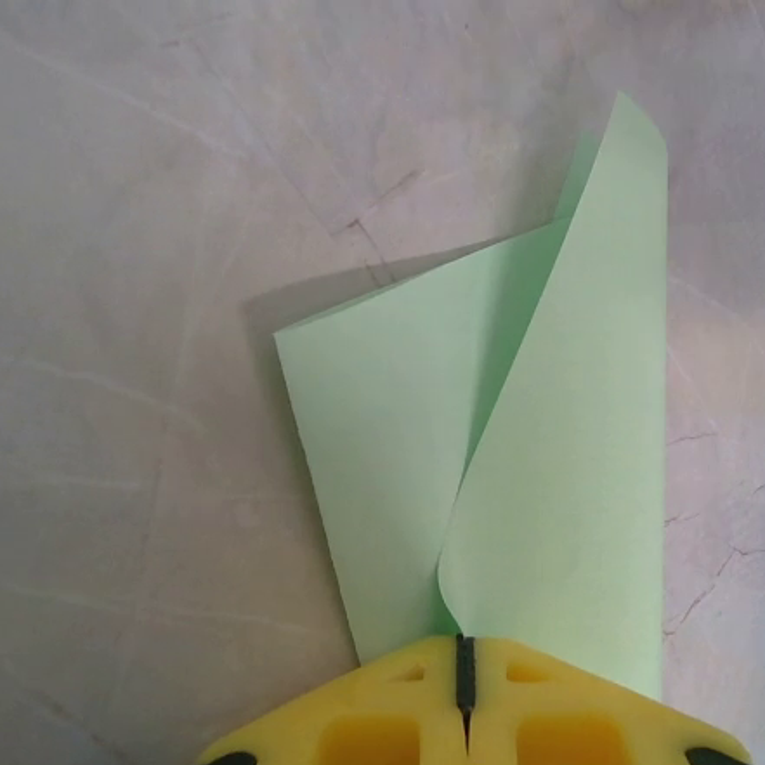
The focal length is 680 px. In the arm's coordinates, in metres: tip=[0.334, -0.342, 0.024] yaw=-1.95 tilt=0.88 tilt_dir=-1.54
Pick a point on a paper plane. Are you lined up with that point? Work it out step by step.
Paper plane: at (583, 450)
Where the gripper would land, going straight down: (443, 665)
Gap right in the picture ≈ 0.024 m
Gap up in the picture ≈ 0.029 m
Picture right, in the arm's axes = (cos(yaw), sin(yaw)) = (cos(-1.95), sin(-1.95)) = (-0.370, -0.929)
Picture up, in the arm's axes = (-sin(yaw), cos(yaw)) = (0.929, -0.370)
Move = gap right * picture right + gap up * picture up = 0.024 * (-0.370, -0.929) + 0.029 * (0.929, -0.370) = (0.018, -0.033) m
New position = tip + move = (0.334, -0.342) + (0.018, -0.033) = (0.352, -0.375) m
Distance to move = sqrt(0.018^2 + (-0.033)^2) = 0.038 m
Lined up (within 0.02 m)? 0.038 >= 0.02, so no
